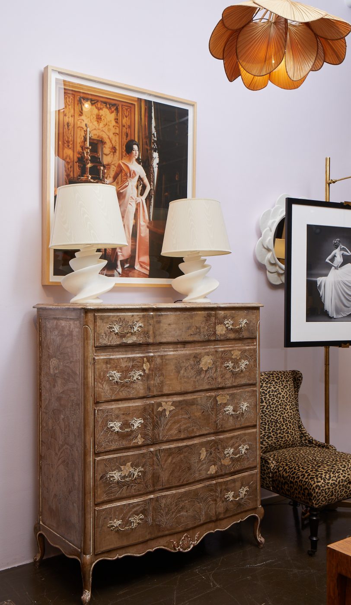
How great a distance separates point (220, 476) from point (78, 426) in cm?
88

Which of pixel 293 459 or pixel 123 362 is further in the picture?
pixel 293 459

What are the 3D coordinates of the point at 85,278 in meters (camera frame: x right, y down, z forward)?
(-0.45, -0.12, 2.71)

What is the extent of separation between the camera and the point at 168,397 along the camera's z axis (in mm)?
2717

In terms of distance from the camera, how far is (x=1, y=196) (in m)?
2.81

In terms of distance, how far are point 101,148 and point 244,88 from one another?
135cm

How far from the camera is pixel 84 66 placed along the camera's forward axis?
307cm

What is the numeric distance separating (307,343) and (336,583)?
1881 millimetres

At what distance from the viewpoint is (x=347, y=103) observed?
4.56 meters

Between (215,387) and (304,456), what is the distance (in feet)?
2.78

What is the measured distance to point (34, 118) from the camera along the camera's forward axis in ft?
9.52

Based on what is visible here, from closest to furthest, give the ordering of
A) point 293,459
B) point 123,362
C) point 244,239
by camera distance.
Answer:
point 123,362 < point 293,459 < point 244,239

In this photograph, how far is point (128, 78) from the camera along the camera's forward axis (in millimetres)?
3252

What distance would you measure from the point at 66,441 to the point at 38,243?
1066 millimetres

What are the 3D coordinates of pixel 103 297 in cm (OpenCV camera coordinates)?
(-42, -3, 317)

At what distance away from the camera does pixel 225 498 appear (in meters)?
2.93

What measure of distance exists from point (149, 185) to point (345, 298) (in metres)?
1.58

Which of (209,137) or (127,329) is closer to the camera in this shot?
(127,329)

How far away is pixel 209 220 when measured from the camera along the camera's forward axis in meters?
2.99

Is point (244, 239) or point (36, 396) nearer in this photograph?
point (36, 396)

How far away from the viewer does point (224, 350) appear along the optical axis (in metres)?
2.94

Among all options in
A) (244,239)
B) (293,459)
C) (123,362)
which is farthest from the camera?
(244,239)

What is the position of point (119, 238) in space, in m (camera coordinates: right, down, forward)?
(-0.28, -0.32, 2.72)
